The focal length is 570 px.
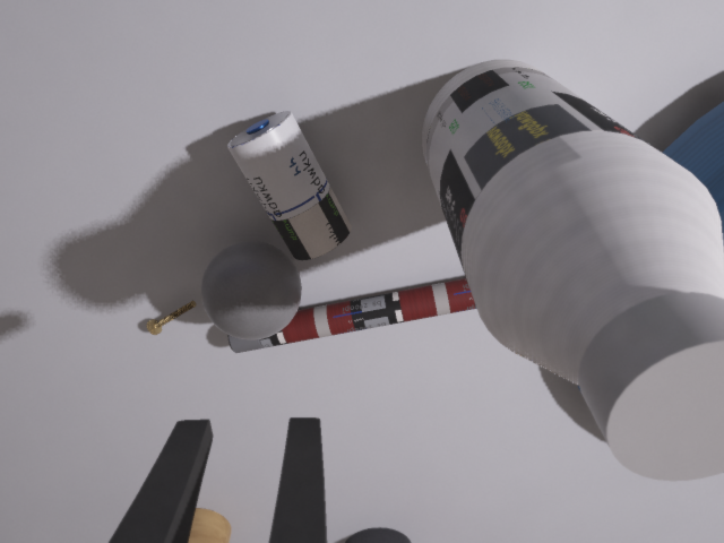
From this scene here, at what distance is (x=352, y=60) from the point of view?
20.5 cm

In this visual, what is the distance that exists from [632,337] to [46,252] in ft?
0.764

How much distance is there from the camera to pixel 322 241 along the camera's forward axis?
0.213m

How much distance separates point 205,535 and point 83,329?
0.135 m

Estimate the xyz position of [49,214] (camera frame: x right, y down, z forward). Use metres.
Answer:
(-0.128, -0.023, 0.232)

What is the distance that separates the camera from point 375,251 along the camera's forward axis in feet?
0.801

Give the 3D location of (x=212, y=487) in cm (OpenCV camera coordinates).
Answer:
(-8.3, 12.0, 31.7)

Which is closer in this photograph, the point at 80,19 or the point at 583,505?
the point at 80,19

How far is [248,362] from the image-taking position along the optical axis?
27.3 cm

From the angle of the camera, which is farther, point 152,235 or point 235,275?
point 152,235

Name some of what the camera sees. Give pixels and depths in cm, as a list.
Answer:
- marker [367,313]: 24.5 cm
- bolt [157,325]: 25.5 cm
- battery [291,186]: 20.1 cm
- bottle [588,259]: 10.5 cm

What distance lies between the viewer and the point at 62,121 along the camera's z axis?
214 mm

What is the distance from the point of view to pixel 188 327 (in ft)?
0.860

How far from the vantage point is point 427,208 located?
235 mm

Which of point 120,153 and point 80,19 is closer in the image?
point 80,19

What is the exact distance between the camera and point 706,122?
204 millimetres

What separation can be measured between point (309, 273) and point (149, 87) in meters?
0.096

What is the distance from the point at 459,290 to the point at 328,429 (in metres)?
0.109
